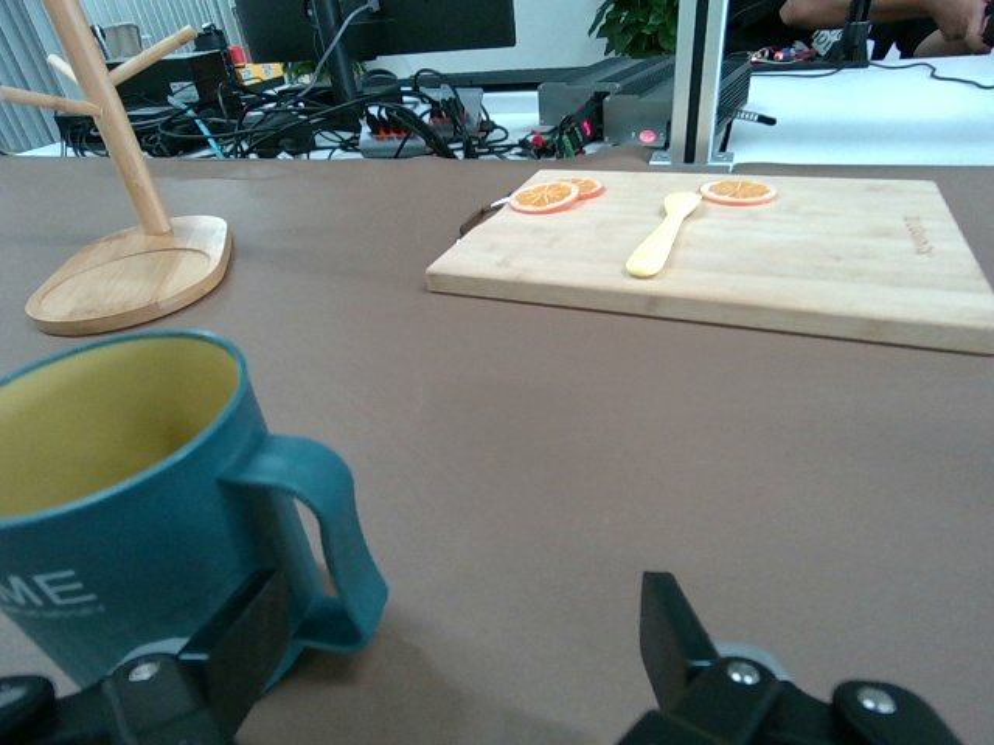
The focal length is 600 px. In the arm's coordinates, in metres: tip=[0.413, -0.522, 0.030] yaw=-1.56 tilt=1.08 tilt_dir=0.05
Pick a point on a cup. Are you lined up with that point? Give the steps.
Cup: at (149, 489)
Spot straight below the gripper: (479, 685)
Gap right in the picture ≈ -0.064 m
Gap up in the picture ≈ -0.004 m
Picture right, in the arm's axes = (cos(yaw), sin(yaw)) = (cos(-1.56), sin(-1.56)) = (0.011, -1.000)
Picture up, in the arm's axes = (-sin(yaw), cos(yaw)) = (1.000, 0.011)
Move = gap right × picture right + gap up × picture up = -0.064 × (0.011, -1.000) + (-0.004) × (1.000, 0.011) = (-0.005, 0.064) m
Goal = tip + move = (0.413, -0.522) + (-0.005, 0.064) = (0.408, -0.458) m
Length of the move = √((-0.005)² + 0.064²) = 0.064 m
Lined up (within 0.02 m)? 0.064 ≥ 0.02, so no
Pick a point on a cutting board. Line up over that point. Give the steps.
Cutting board: at (864, 259)
Spot straight below the gripper: (479, 685)
Gap right in the picture ≈ 0.234 m
Gap up in the picture ≈ 0.243 m
Picture right, in the arm's axes = (cos(yaw), sin(yaw)) = (cos(-1.56), sin(-1.56)) = (0.011, -1.000)
Picture up, in the arm's axes = (-sin(yaw), cos(yaw)) = (1.000, 0.011)
Move = gap right × picture right + gap up × picture up = 0.234 × (0.011, -1.000) + 0.243 × (1.000, 0.011) = (0.246, -0.231) m
Goal = tip + move = (0.413, -0.522) + (0.246, -0.231) = (0.659, -0.753) m
Length of the move = √(0.246² + (-0.231)²) = 0.337 m
Lined up to begin with (within 0.02 m)? 0.337 ≥ 0.02, so no
